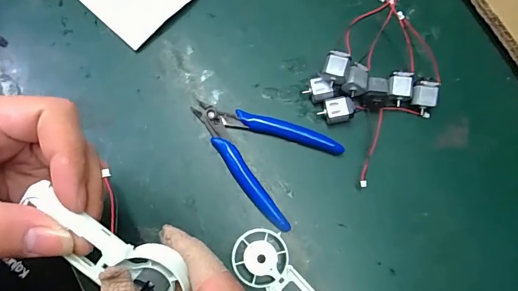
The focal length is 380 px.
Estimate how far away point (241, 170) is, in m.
0.296
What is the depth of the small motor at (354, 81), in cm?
30.5
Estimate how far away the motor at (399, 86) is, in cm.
31.0
